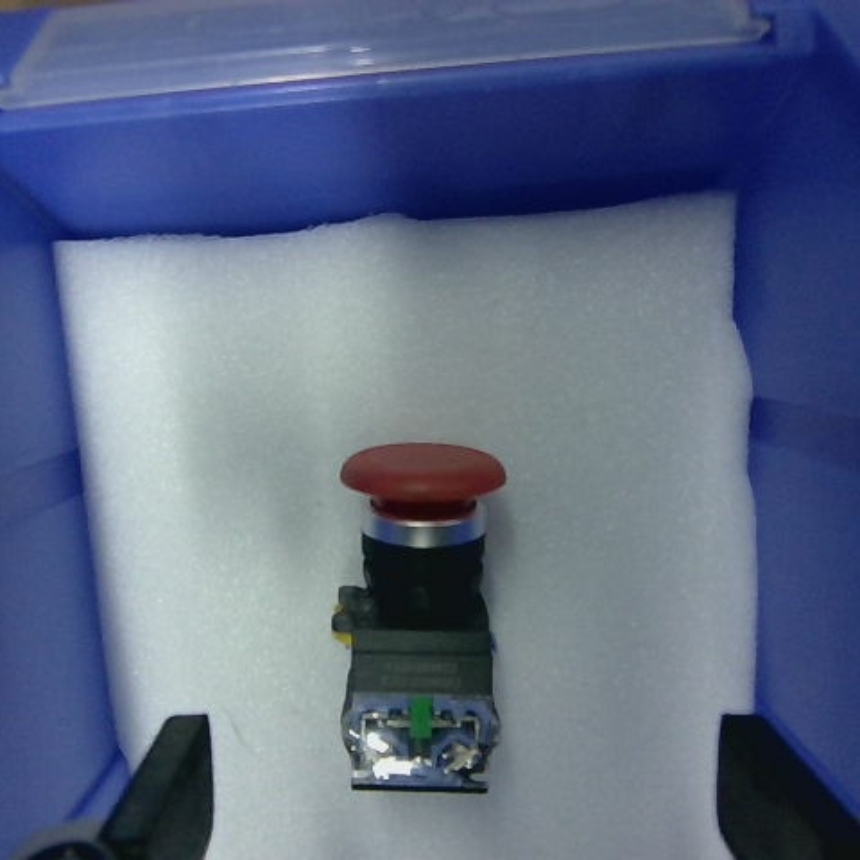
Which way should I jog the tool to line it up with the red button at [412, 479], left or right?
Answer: left
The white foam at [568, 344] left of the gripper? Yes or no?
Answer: no
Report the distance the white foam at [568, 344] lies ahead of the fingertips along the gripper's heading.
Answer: around 5.9 cm
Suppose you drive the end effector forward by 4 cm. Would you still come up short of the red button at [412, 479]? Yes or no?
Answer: no
